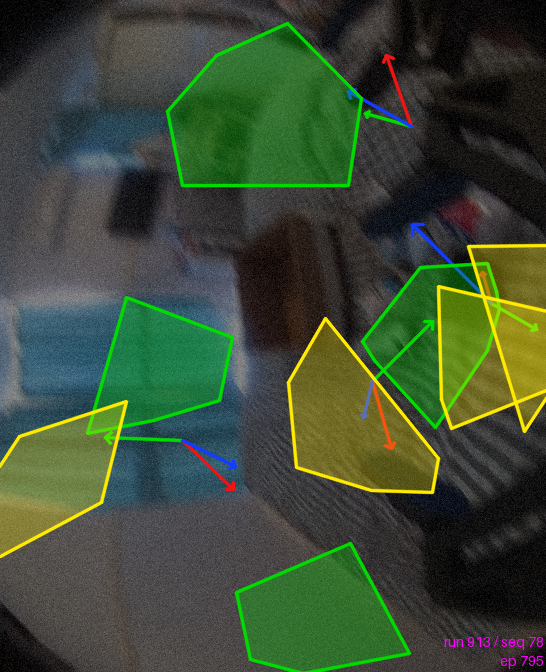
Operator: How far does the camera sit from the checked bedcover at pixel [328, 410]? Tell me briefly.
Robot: I'd estimate 46.4 cm.
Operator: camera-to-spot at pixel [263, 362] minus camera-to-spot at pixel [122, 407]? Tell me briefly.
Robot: Around -120.6 cm, I think.
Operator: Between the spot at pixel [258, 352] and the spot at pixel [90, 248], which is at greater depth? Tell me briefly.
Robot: The spot at pixel [90, 248].
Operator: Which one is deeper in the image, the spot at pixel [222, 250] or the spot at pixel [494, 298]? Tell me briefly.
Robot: That's the spot at pixel [222, 250].
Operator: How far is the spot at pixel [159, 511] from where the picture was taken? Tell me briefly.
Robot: The depth is 70.4 cm.
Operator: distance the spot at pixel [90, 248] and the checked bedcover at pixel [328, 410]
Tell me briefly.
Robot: approx 248.9 cm
